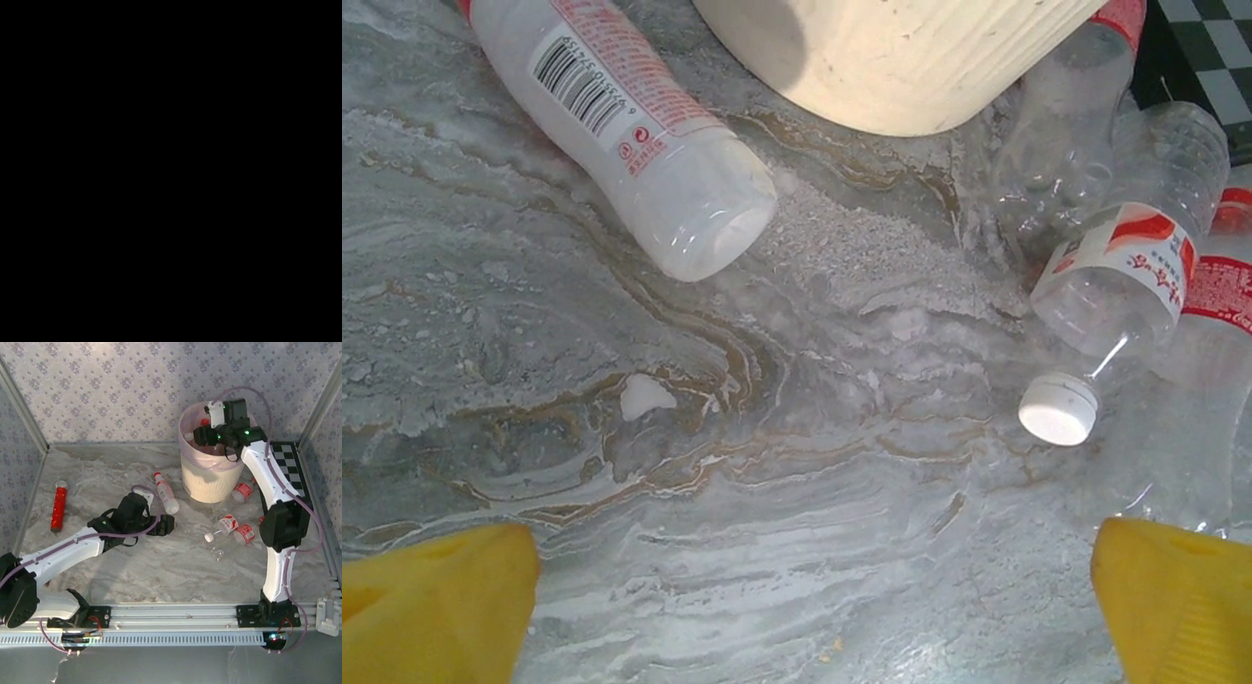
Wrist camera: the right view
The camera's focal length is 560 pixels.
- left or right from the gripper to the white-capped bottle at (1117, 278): right
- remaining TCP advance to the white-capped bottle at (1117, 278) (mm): 182
